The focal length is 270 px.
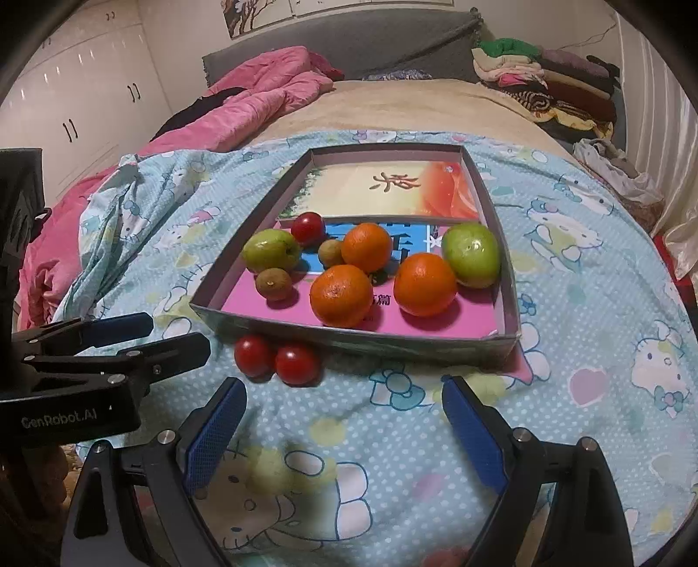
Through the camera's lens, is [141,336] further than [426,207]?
No

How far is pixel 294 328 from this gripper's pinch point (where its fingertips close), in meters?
0.047

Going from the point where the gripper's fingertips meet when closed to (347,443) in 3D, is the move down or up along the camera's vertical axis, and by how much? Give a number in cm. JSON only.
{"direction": "down", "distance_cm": 4.5}

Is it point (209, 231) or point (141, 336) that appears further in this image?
point (209, 231)

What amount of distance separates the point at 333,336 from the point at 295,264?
8.8cm

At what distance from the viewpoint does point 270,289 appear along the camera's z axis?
189mm

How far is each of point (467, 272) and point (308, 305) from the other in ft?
0.378

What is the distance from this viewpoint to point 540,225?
20.8 cm

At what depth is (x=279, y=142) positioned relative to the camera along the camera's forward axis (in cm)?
43.8

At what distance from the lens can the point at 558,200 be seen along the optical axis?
241 mm

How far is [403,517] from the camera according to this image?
106 millimetres

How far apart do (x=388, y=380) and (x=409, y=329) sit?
35 mm

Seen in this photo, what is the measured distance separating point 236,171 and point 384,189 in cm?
30.4

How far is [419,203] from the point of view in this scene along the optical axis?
245 mm

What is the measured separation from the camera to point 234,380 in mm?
106

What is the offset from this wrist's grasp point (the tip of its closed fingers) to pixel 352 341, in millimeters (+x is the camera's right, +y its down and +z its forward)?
(2, -16, 22)

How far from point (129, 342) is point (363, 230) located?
0.221 metres

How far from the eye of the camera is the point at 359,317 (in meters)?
0.165

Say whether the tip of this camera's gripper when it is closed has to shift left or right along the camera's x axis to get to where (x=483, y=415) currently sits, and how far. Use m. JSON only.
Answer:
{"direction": "right", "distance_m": 0.047}

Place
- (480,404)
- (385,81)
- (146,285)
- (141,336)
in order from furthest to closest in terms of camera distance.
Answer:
(385,81)
(146,285)
(141,336)
(480,404)

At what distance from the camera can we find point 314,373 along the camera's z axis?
6.53 inches

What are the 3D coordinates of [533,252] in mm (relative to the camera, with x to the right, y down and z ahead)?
(166, -47, 192)

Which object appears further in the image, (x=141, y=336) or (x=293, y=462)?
(x=141, y=336)

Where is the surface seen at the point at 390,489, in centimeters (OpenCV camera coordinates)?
(2.4, 9.9, 11.8)

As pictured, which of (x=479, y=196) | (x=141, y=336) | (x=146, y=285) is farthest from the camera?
(x=146, y=285)

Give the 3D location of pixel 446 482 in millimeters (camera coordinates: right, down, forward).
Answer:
(53, 93, 111)

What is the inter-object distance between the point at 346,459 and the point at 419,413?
51 millimetres
